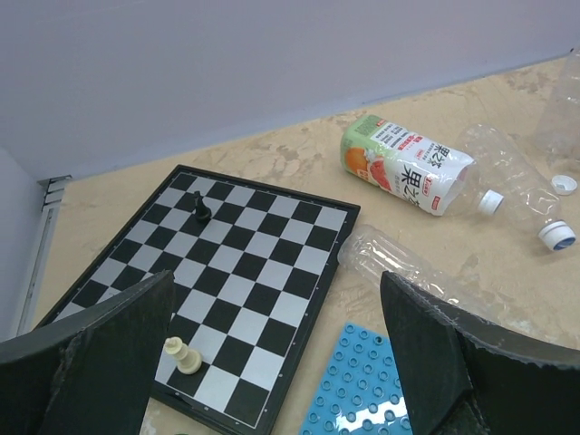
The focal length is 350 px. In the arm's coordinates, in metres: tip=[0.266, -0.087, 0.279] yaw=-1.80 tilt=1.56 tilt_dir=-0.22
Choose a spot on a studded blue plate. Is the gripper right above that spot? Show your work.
Studded blue plate: at (359, 399)
Where the gripper would land: (316, 415)
Offset right in the picture ≈ 0.042 m
Offset up in the picture ≈ 0.014 m
Picture right, in the arm's axes = (cos(yaw), sin(yaw)) = (cos(-1.80), sin(-1.80)) = (-0.227, -0.974)
Picture up, in the arm's axes = (-sin(yaw), cos(yaw)) = (0.974, -0.227)
Move = offset right × picture right + offset up × picture up = 0.042 × (-0.227, -0.974) + 0.014 × (0.974, -0.227) = (0.004, -0.044) m
Goal = tip + move = (0.266, -0.087) + (0.004, -0.044) = (0.270, -0.131) m
Distance to move = √(0.004² + (-0.044)²) = 0.044 m
Lined up (within 0.02 m)? 0.044 ≥ 0.02, so no
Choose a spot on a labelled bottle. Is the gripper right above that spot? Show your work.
Labelled bottle: at (431, 176)
Where the gripper would land: (316, 415)
Offset right in the picture ≈ 0.160 m
Offset up in the picture ≈ 0.255 m
Picture right, in the arm's axes = (cos(yaw), sin(yaw)) = (cos(-1.80), sin(-1.80)) = (-0.227, -0.974)
Picture up, in the arm's axes = (-sin(yaw), cos(yaw)) = (0.974, -0.227)
Move = offset right × picture right + offset up × picture up = 0.160 × (-0.227, -0.974) + 0.255 × (0.974, -0.227) = (0.212, -0.214) m
Goal = tip + move = (0.266, -0.087) + (0.212, -0.214) = (0.478, -0.301) m
Distance to move = √(0.212² + (-0.214)²) = 0.301 m
Lined up (within 0.02 m)? 0.301 ≥ 0.02, so no
